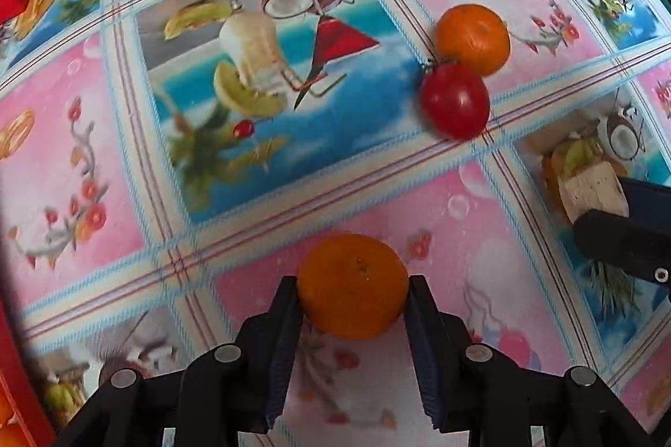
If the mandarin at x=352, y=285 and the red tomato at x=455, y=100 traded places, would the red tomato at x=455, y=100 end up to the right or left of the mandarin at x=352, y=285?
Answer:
Left
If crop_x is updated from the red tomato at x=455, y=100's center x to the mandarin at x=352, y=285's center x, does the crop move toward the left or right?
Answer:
Left
